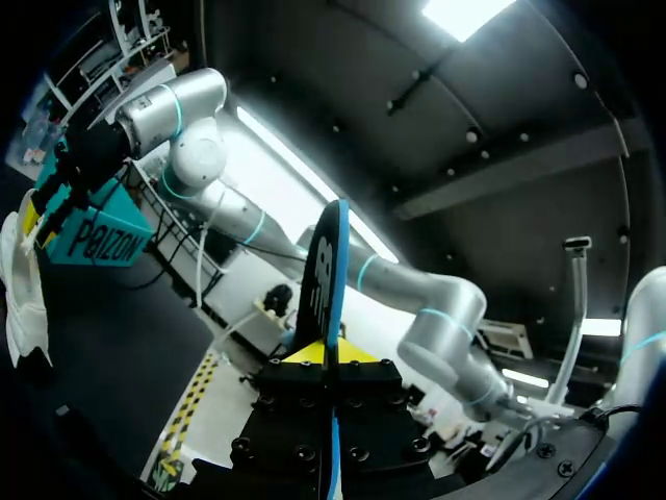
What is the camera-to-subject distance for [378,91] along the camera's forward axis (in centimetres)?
208.8

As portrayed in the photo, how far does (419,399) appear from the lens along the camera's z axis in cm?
328.8

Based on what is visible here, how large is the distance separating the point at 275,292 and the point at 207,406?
1.880 meters

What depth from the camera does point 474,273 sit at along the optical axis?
3.229 m

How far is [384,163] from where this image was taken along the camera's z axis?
2974 millimetres

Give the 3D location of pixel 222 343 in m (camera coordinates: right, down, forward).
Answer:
(-1.424, 1.121, 2.401)

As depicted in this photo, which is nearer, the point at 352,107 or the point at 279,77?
the point at 352,107

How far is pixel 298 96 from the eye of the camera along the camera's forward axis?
2.917 metres

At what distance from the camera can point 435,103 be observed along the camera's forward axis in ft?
5.792

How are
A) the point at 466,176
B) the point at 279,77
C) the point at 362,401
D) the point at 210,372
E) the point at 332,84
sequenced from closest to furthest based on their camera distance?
the point at 362,401, the point at 210,372, the point at 466,176, the point at 332,84, the point at 279,77

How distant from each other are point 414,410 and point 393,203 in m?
3.723

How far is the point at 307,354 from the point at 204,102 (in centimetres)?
35.7

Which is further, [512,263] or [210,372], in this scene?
[512,263]

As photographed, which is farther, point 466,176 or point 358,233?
point 358,233

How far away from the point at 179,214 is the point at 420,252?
367.8 centimetres

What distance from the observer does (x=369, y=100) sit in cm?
227.4

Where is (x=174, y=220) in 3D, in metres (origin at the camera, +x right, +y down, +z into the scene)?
(-1.976, -0.438, 2.188)

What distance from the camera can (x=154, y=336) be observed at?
399 millimetres

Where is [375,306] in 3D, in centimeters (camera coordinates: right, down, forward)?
(67.1, 82.1, 342.7)

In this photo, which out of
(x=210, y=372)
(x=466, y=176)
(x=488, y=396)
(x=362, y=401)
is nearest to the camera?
(x=362, y=401)

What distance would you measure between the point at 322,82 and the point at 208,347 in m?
3.357

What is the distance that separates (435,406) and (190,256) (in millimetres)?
5126

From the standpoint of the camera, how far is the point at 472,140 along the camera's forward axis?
1.696 meters
